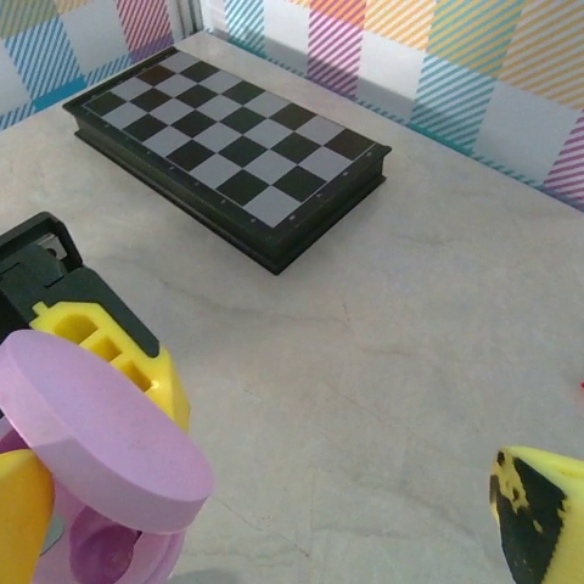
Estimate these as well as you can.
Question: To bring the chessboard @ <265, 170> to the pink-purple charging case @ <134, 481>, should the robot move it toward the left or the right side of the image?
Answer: left

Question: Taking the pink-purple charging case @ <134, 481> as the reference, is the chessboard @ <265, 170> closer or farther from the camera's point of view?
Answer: farther

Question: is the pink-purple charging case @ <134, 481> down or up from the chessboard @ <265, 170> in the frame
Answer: down

